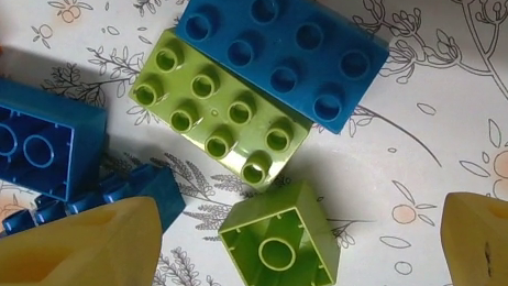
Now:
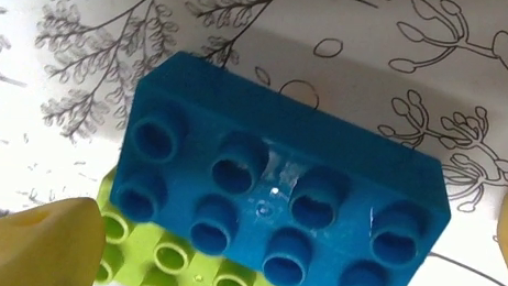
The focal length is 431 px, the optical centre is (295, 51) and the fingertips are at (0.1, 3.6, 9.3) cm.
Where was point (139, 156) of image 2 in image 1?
out of view
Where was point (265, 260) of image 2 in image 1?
[272, 72]
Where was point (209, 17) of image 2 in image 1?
out of view
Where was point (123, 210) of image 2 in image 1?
[186, 34]
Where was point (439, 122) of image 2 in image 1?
[391, 16]
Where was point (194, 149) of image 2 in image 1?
out of view
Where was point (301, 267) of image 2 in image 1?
[295, 78]
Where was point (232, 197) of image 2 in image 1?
[260, 26]
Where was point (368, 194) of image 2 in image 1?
[344, 36]
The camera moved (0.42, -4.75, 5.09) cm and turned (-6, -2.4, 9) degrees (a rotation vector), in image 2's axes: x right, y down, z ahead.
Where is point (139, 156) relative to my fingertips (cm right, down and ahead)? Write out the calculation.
Match in image 1: out of view, so can't triangulate
Depth by eye ≈ 8.6 cm
Right of the camera = (x - centre x) × depth / focal length = (139 - 295) × 8.6 / 431 = -3.1 cm
Down from the camera = (y - centre y) × depth / focal length = (156 - 51) × 8.6 / 431 = 2.1 cm
From the fingertips = (right, down, depth) - fingertips = (-3.1, 2.1, 8.6) - (0.1, 3.6, 9.3) = (-3.2, -1.5, -0.7) cm
If I closed now, would that point be between the fingertips? maybe
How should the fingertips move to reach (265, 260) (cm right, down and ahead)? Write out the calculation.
Match in image 1: (272, 72)
Lens distortion: small
Without the rotation = (272, 72) rotated by (6, 2.4, -9) degrees = (290, 29)
Disparity in y = 29 - 260 = -231 px
Pixels from centre = 29 - 51 = -22 px
Depth = (focal length × move down - pixels from centre × move ahead) / disparity = (431 × (-4.75) - (-22) × 5.09) / (-231) = (-2047.25 - (-111.98)) / (-231) = -1935.27 / (-231) = 8.4 cm
Right of the camera = (x - centre x) × depth / focal length = (265 - 295) × 8.4 / 431 = -0.6 cm
Down from the camera = (y - centre y) × depth / focal length = (260 - 51) × 8.4 / 431 = 4.1 cm
From the fingertips = (right, down, depth) - fingertips = (-0.6, 4.1, 8.4) - (0.1, 3.6, 9.3) = (-0.7, 0.5, -0.9) cm
If I closed now, would that point be between the fingertips? yes
